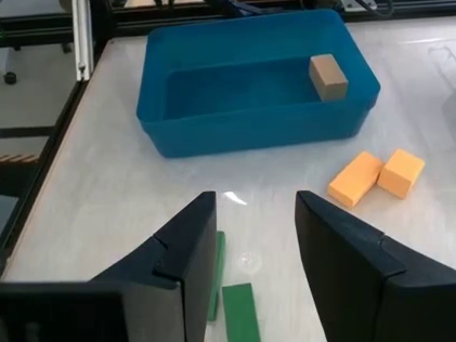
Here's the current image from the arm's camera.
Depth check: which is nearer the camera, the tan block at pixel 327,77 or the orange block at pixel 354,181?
The orange block.
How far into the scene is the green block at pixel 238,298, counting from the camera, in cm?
28.2 cm.
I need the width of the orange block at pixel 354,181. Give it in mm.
30 mm.
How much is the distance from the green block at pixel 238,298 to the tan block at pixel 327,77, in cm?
27.7 cm.
